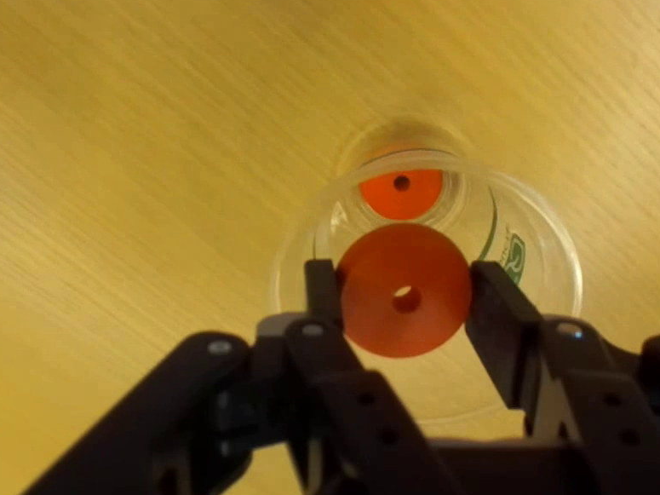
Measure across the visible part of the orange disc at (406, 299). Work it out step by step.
True size ≈ 3.7 cm
Opposite edges: (398, 223), (412, 355)
Size in pixels = √((412 − 398)² + (355 − 223)²) = 133 px
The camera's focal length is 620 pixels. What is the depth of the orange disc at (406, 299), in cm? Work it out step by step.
Depth = focal length × true size ÷ size in pixels = 620 × 3.7 ÷ 133 = 17.2 cm
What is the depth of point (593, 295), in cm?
30.4
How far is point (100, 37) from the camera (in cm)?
28.3
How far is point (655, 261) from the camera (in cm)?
29.4
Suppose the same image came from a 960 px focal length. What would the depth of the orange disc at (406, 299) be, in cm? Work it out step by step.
Depth = focal length × true size ÷ size in pixels = 960 × 3.7 ÷ 133 = 26.7 cm
